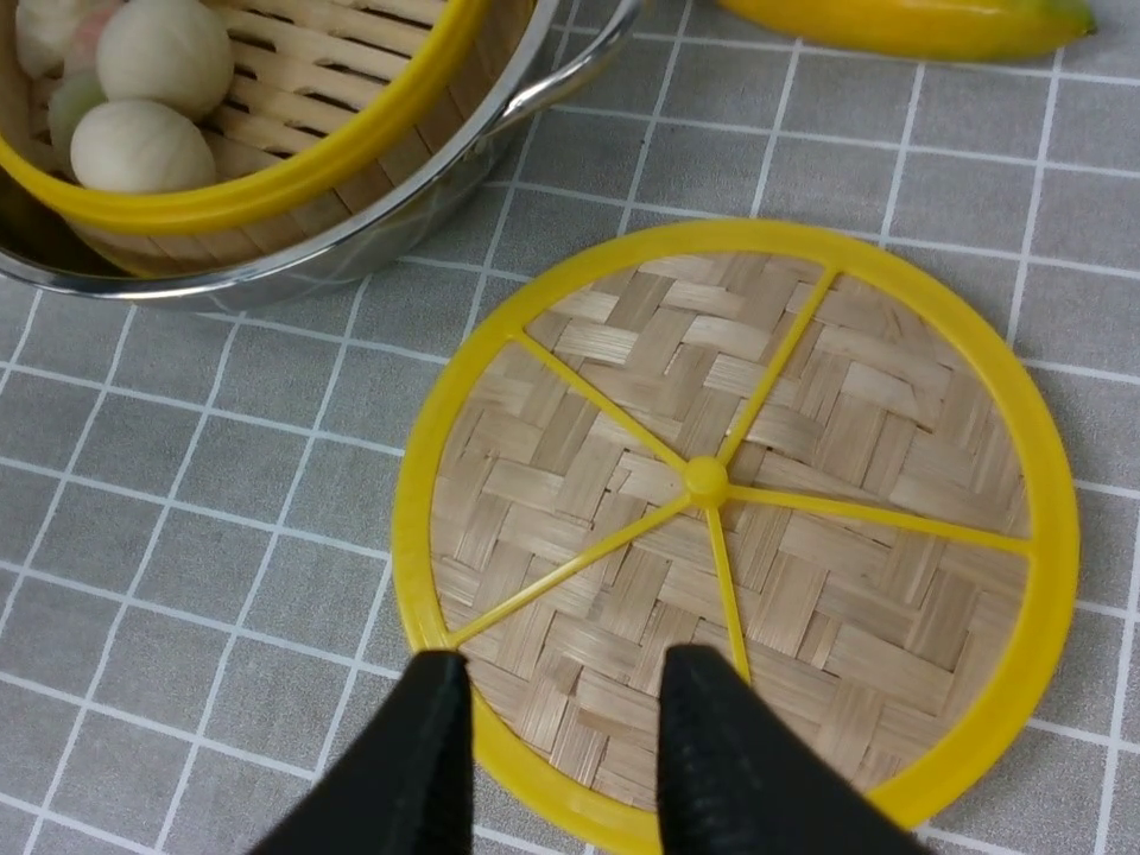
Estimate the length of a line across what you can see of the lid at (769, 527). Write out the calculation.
Actual span ≈ 22.4 cm
Edges: (395, 563), (1074, 498)
Apparent span = √((1074 - 395)² + (563 - 498)²) = 682 px
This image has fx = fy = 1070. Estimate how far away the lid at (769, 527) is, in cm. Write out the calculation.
Depth = focal length · actual span / apparent span = 1070 · 22.4 / 682 = 35.1 cm
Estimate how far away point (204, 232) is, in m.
0.38
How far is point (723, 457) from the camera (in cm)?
35.1
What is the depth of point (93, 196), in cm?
38.7
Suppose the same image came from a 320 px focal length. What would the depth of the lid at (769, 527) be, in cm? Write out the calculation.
Depth = focal length · actual span / apparent span = 320 · 22.4 / 682 = 10.5 cm
